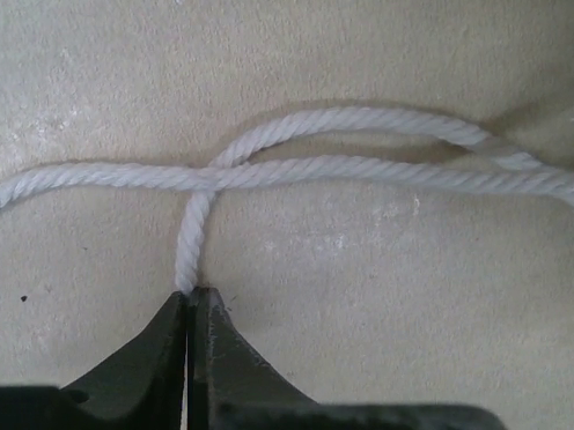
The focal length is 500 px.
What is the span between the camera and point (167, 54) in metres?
0.126

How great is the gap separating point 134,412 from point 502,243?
0.134 metres

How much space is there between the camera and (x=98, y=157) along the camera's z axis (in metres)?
0.131

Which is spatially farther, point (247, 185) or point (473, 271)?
point (473, 271)

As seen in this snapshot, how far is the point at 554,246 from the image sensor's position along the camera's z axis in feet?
0.545

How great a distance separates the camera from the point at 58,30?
0.119 m

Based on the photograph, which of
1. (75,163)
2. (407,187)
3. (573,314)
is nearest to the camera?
(75,163)

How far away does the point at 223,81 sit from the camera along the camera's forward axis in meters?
0.131

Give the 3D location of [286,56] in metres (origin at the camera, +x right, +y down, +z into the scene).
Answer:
(-0.001, -0.042, 0.133)

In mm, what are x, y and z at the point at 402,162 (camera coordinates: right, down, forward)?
(32, -15, 147)

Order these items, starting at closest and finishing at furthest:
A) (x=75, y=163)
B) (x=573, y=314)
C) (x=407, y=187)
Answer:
(x=75, y=163)
(x=407, y=187)
(x=573, y=314)

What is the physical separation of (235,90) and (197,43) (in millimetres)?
16

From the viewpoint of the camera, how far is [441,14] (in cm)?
13.7

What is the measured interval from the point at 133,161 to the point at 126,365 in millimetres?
66

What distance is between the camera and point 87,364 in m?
0.149

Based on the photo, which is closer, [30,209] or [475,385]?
[30,209]

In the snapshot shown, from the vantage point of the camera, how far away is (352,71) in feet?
0.450

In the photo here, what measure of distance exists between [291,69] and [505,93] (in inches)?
2.41

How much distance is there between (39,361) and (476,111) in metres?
0.149

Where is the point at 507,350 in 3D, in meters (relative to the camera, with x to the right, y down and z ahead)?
(0.073, 0.045, 0.176)

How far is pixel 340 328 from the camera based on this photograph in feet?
0.530

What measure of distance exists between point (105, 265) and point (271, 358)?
2.39 inches

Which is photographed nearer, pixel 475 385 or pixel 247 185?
pixel 247 185
